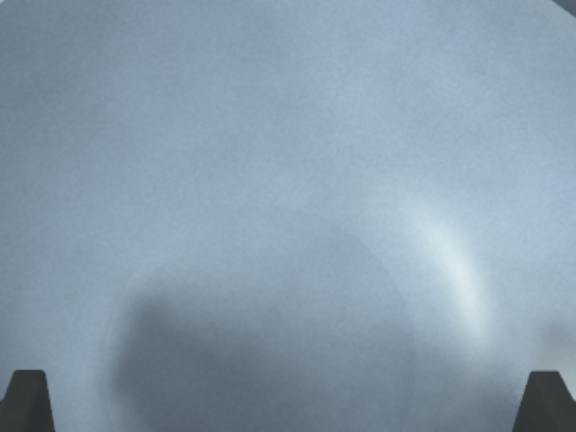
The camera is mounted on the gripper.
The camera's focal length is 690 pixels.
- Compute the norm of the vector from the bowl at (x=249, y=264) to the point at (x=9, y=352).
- 5.2 cm
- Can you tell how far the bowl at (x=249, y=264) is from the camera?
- 15.3 cm
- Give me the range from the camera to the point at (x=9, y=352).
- 13.9 cm
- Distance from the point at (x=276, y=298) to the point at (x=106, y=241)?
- 3.9 cm
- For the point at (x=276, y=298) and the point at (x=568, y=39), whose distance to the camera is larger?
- The point at (x=276, y=298)
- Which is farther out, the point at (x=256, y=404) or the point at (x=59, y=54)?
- The point at (x=256, y=404)
